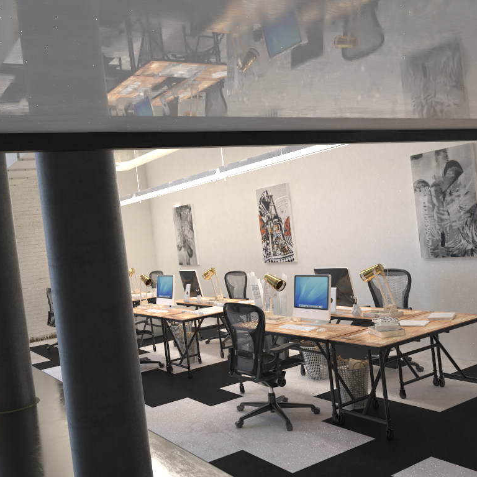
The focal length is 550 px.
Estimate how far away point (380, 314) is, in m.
5.309
